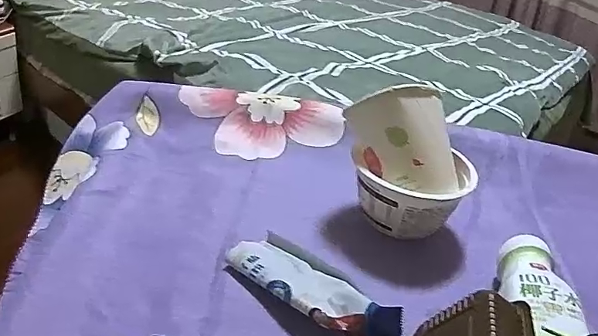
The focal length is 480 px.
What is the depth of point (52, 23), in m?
1.23
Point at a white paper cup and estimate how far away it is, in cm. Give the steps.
Pixel: (406, 215)
Opposite edges: (358, 193), (468, 194)
Apparent size = √((468 − 358)² + (194 − 193)²) = 110 px
True size ≈ 7.6 cm
Depth = focal length × true size / apparent size = 480 × 7.6 / 110 = 33.2 cm
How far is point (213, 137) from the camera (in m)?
0.41
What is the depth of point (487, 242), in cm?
36.4
